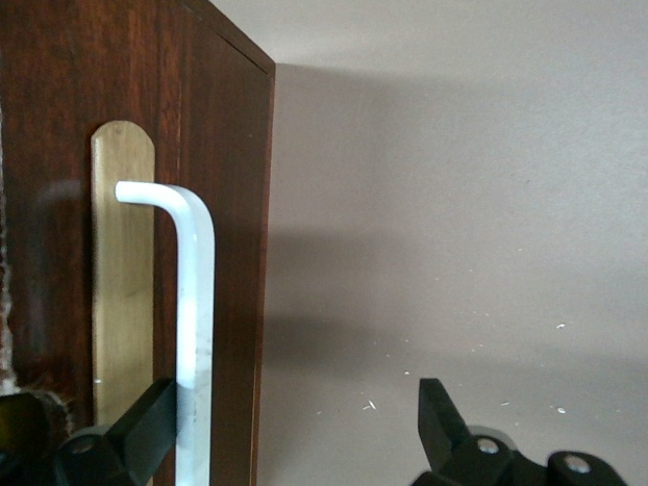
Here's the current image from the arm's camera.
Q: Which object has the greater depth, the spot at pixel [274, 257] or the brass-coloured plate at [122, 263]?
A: spot at pixel [274, 257]
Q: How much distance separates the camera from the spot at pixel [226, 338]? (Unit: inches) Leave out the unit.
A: 9.8
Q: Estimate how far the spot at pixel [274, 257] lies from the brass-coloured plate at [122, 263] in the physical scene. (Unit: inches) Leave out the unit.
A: 6.1
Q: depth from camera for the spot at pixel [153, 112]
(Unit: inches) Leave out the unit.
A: 6.6
